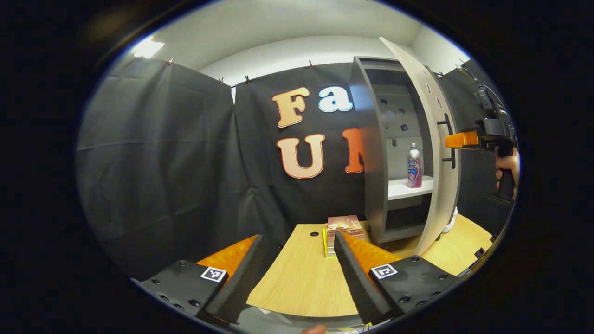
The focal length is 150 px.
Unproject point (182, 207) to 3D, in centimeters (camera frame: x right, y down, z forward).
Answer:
(-56.6, 20.6, 53.4)

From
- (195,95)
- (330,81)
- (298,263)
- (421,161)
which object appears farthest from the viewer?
(330,81)

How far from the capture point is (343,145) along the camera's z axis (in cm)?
93.2

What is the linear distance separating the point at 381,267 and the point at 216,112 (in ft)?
3.53

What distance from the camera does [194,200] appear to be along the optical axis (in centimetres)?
61.0

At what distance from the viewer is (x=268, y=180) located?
3.560 ft

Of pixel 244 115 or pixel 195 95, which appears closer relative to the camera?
pixel 195 95

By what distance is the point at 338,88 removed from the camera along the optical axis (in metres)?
0.91

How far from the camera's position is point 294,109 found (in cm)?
98.4

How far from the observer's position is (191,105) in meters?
0.62

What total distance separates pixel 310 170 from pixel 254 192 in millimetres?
431

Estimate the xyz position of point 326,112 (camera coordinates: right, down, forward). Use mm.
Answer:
(177, -433, 941)

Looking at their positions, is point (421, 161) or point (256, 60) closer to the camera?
point (421, 161)

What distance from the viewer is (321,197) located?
100.1 centimetres

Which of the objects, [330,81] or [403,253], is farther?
[330,81]

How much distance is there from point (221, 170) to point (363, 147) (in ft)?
2.70

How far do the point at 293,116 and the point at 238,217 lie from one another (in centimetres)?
86.0

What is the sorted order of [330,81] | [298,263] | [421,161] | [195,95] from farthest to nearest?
[330,81] > [195,95] > [298,263] > [421,161]

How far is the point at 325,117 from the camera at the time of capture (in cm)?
94.5

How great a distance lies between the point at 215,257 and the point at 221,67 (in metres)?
1.65

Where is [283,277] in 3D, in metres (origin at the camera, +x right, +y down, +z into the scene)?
(-0.066, 0.508, 0.465)

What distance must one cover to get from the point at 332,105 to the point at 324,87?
184mm

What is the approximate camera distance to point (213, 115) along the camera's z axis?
2.579 ft
